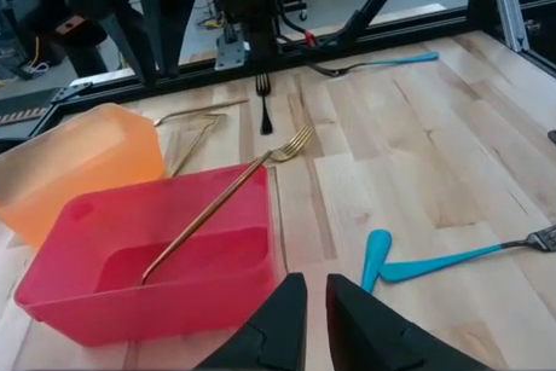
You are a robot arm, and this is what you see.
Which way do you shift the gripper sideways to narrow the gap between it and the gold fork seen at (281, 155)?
Left
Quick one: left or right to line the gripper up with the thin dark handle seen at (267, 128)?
Left
